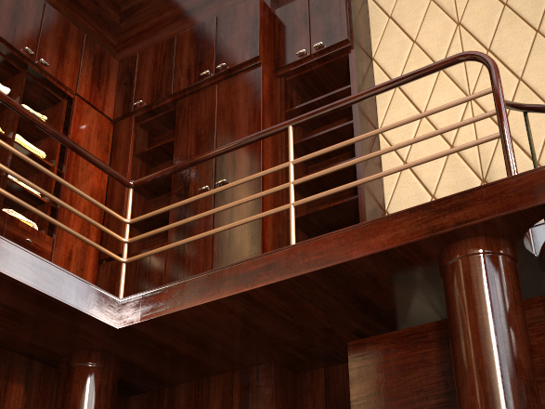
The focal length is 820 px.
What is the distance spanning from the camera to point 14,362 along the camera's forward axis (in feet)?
14.1

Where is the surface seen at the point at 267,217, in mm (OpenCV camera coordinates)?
(-26, 79, 4780)

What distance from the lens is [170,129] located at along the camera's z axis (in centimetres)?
591

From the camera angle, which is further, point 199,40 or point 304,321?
point 199,40

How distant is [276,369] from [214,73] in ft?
6.84

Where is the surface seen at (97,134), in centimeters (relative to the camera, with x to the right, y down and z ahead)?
(-120, -48, 570)

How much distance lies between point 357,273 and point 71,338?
1560 millimetres

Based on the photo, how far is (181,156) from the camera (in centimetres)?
536

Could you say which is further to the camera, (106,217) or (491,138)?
(106,217)

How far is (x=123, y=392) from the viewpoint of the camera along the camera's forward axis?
4883 millimetres

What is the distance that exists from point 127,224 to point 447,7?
2464 millimetres

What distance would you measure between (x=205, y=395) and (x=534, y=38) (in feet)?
9.17

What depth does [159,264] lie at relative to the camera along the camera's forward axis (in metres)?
5.02

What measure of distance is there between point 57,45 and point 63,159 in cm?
77

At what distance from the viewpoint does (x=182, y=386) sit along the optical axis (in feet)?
15.5

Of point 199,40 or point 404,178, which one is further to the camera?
point 199,40

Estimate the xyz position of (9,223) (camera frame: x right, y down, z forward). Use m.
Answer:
(-1.51, 0.11, 4.78)

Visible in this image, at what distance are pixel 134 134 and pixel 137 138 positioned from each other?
0.26ft

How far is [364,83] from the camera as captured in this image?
516cm

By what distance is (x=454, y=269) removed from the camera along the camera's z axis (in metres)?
3.31

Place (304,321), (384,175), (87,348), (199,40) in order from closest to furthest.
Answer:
(384,175) < (304,321) < (87,348) < (199,40)

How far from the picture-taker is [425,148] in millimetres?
4854

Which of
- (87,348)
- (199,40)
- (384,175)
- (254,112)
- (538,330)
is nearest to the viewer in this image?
(538,330)
